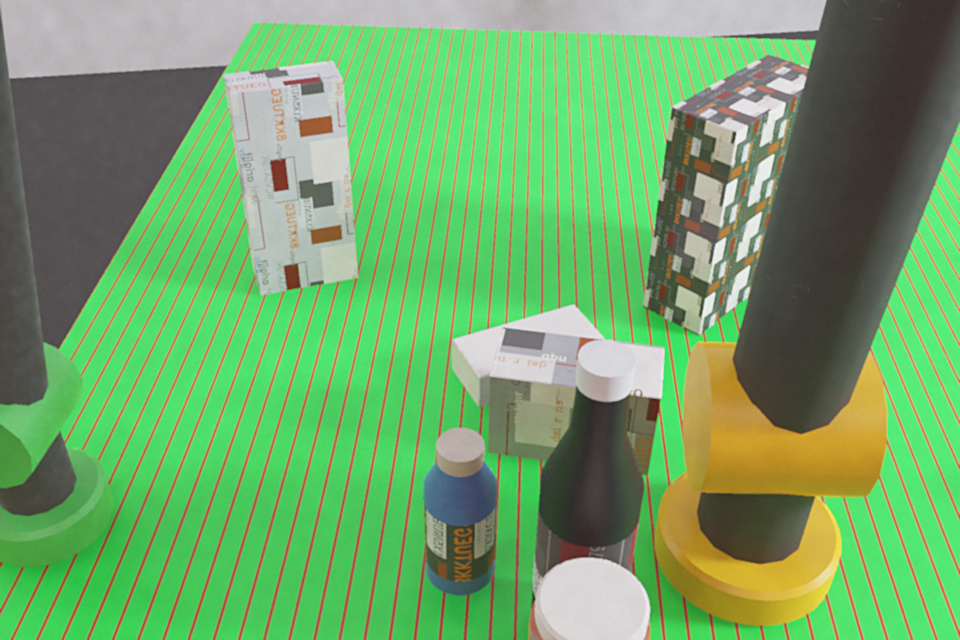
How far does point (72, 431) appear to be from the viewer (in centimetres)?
80.3

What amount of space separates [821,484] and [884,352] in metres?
0.337

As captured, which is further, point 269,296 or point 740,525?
point 269,296

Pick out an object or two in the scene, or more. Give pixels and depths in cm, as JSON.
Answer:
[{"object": "box", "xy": [719, 191], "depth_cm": 82.0}]

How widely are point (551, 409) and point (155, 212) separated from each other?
0.534m

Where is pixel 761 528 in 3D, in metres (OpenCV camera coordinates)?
(0.180, 0.133, 0.645)

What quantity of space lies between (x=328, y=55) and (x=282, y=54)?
6.3cm

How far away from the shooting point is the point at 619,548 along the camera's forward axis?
1.904 ft

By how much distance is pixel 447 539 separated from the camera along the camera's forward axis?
65.0cm

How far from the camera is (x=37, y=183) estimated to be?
7.896 ft

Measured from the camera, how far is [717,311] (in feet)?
3.003

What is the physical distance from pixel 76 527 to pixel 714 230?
54.1 cm

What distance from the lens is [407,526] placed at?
73.1 cm

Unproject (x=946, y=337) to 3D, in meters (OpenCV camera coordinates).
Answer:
(0.422, 0.016, 0.912)

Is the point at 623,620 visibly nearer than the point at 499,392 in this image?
Yes

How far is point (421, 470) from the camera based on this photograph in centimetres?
77.5

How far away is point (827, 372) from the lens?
552mm

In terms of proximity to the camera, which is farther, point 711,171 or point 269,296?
point 269,296
